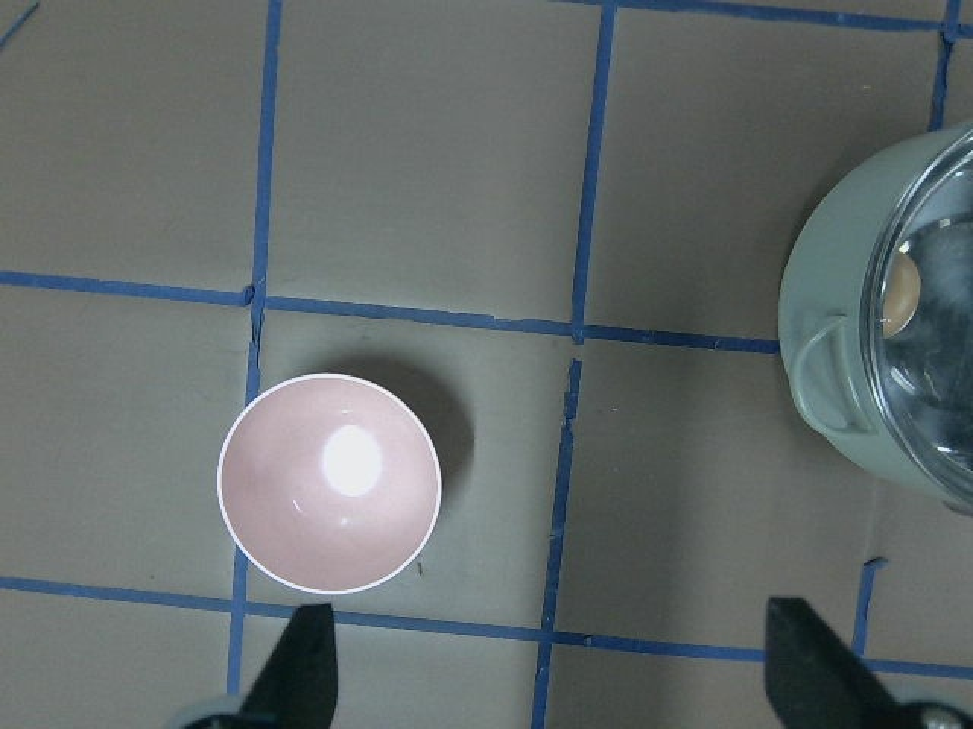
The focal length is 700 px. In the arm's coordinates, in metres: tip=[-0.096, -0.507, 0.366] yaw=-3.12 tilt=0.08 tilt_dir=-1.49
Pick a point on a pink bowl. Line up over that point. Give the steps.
Pink bowl: pixel (329, 479)
Going straight down, the gripper lands at: (514, 424)
Error right in the image: about -0.140 m
Error up in the image: about -0.037 m
Image right, in the arm's axes = (cos(yaw), sin(yaw)) = (cos(-3.12), sin(-3.12)) = (-1.000, -0.022)
Image up, in the arm's axes = (-sin(yaw), cos(yaw)) = (0.022, -1.000)
Move = error right * image right + error up * image up = -0.140 * (-1.000, -0.022) + (-0.037) * (0.022, -1.000) = (0.139, 0.040) m
New position = tip + move = (-0.096, -0.507) + (0.139, 0.040) = (0.043, -0.467) m
Distance to move = sqrt(0.139^2 + 0.040^2) = 0.145 m
Lined up before the move (within 0.02 m)? 0.145 >= 0.02, so no
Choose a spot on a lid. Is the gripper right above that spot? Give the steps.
Lid: pixel (917, 312)
Going straight down, the gripper lands at: (514, 424)
Error right in the image: about 0.274 m
Error up in the image: about 0.076 m
Image right, in the arm's axes = (cos(yaw), sin(yaw)) = (cos(-3.12), sin(-3.12)) = (-1.000, -0.022)
Image up, in the arm's axes = (-sin(yaw), cos(yaw)) = (0.022, -1.000)
Move = error right * image right + error up * image up = 0.274 * (-1.000, -0.022) + 0.076 * (0.022, -1.000) = (-0.272, -0.082) m
New position = tip + move = (-0.096, -0.507) + (-0.272, -0.082) = (-0.368, -0.589) m
Distance to move = sqrt((-0.272)^2 + (-0.082)^2) = 0.284 m
Lined up (within 0.02 m)? 0.284 >= 0.02, so no
